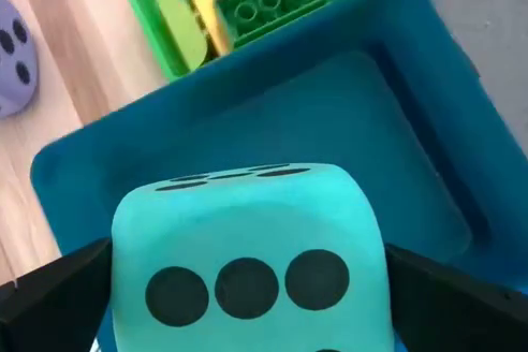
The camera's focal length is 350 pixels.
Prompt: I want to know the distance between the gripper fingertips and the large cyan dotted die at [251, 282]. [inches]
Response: 0.8

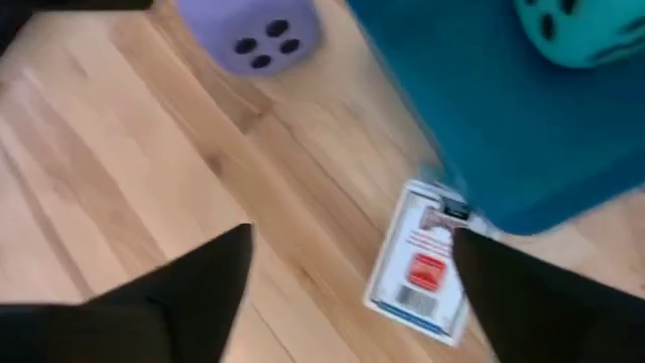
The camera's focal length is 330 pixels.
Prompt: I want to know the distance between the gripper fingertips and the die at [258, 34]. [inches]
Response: 6.6

